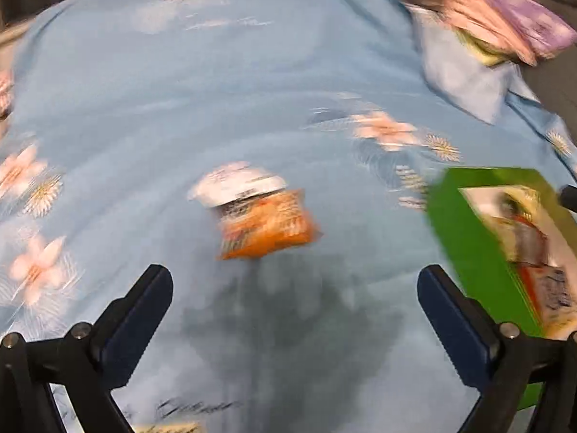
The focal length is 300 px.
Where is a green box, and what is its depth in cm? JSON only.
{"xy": [488, 277], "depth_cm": 22.1}
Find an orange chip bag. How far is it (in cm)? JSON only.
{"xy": [258, 225], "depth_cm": 25.3}
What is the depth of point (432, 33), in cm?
58.9
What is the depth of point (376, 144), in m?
0.43
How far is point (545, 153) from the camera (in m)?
0.51
